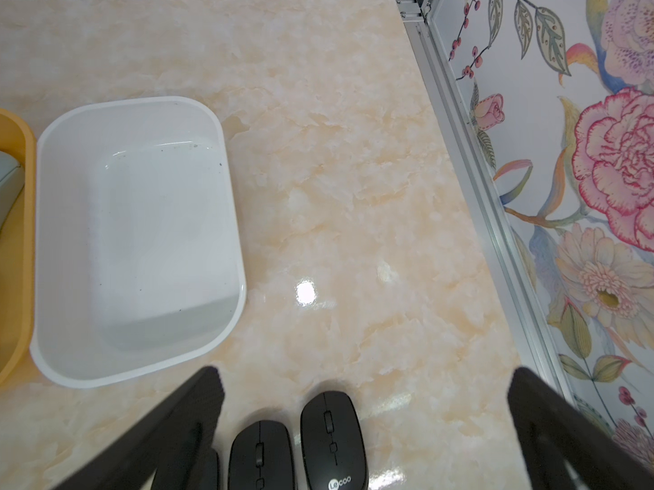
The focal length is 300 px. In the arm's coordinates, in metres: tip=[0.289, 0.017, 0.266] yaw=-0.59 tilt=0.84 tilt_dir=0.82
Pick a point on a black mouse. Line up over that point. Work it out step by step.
Black mouse: pixel (331, 440)
Going straight down, the gripper lands at: (325, 353)
Offset right in the image ≈ 0.008 m
Offset up in the image ≈ -0.070 m
Image right, in the arm's axes = (cos(yaw), sin(yaw)) = (cos(-0.59), sin(-0.59)) = (0.831, -0.556)
Image up, in the arm's axes = (-sin(yaw), cos(yaw)) = (0.556, 0.831)
Move = offset right * image right + offset up * image up = 0.008 * (0.831, -0.556) + (-0.070) * (0.556, 0.831) = (-0.032, -0.063) m
Target = tip + move = (0.289, 0.017) + (-0.032, -0.063) = (0.257, -0.046) m
Distance to move = sqrt((-0.032)^2 + (-0.063)^2) = 0.071 m
Lined up to begin with (within 0.02 m)? 0.071 >= 0.02, so no
